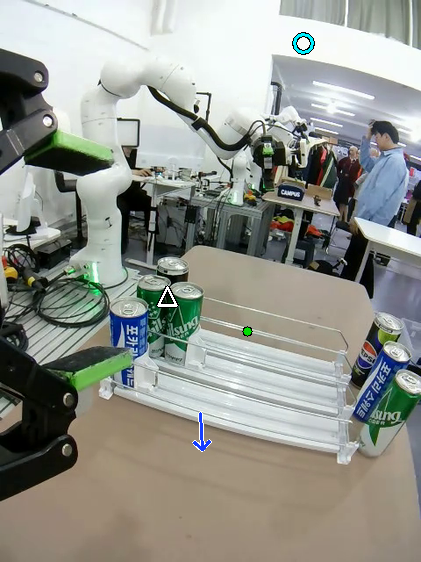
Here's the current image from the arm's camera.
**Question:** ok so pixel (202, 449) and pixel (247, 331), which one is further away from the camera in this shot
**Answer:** pixel (247, 331)

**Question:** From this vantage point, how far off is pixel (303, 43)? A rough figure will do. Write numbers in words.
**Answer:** three hundred nineteen centimetres

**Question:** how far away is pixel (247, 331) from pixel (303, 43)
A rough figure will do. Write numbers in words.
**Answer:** four hundred twenty-nine centimetres

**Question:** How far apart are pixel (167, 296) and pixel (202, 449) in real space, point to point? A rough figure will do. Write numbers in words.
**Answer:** twenty-three centimetres

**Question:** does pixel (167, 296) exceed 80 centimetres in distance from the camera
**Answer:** no

